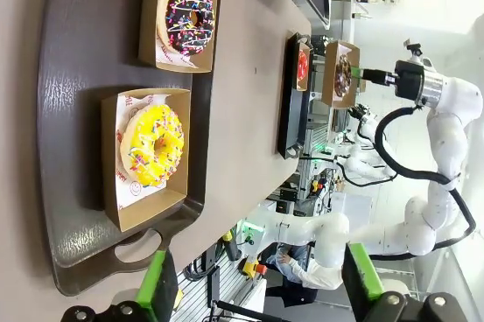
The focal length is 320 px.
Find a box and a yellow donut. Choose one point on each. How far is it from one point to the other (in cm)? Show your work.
Box: at (127, 217), depth ≈ 33.0 cm
Yellow donut: at (152, 143), depth ≈ 32.9 cm
Gap in the image plane ≈ 8.9 cm
Depth gap = 33.0 − 32.9 = 0.1 cm
Distance = √(gap in the image plane² + depth gap²) = √(8.9² + 0.1²) = 8.9 cm
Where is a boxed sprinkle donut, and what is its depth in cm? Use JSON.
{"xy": [178, 28], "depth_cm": 33.9}
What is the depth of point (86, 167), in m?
0.290
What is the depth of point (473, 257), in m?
2.983
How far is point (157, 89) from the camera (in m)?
0.333
